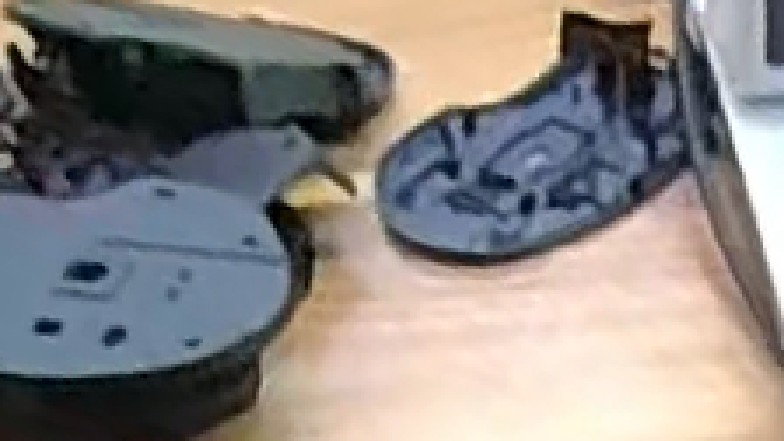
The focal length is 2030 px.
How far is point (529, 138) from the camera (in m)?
0.590
